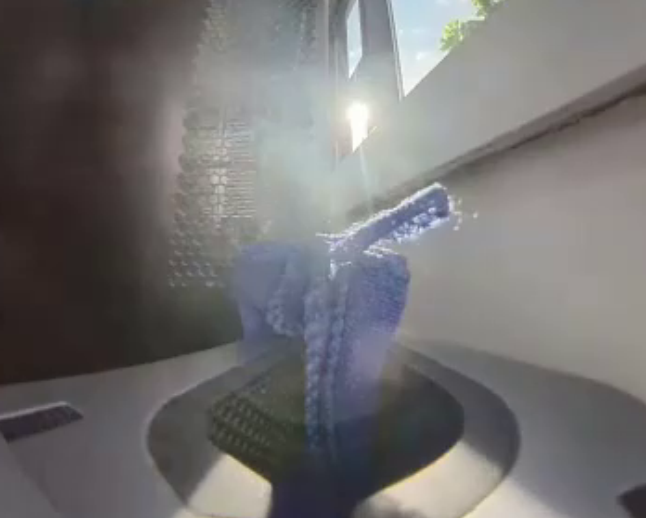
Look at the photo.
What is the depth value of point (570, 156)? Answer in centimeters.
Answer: 13.4 centimeters
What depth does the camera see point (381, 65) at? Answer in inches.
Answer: 37.1 inches
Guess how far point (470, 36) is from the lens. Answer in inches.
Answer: 6.3 inches
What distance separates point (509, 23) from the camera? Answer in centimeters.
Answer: 12.2 centimeters
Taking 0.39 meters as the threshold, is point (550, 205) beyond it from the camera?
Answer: no
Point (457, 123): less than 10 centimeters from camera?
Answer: no
